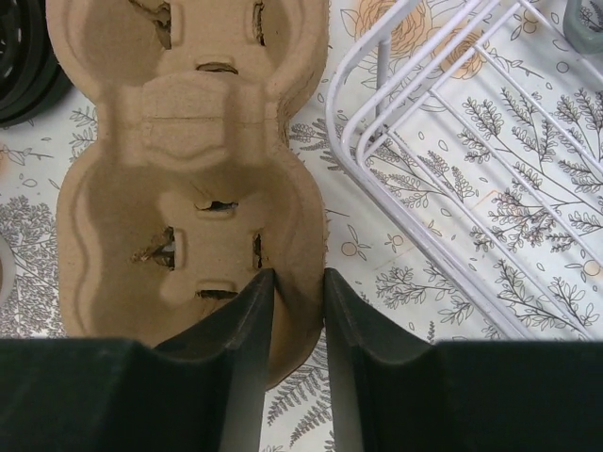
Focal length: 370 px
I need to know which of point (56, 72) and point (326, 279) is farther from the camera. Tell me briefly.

Between point (326, 279) and point (56, 72), the one that lies farther from the camera is point (56, 72).

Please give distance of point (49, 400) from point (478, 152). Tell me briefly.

Between point (49, 400) and point (478, 152), the distance is 0.216 m.

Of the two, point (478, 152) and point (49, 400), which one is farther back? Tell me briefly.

Comparing point (49, 400) and point (478, 152), the more distant object is point (478, 152).

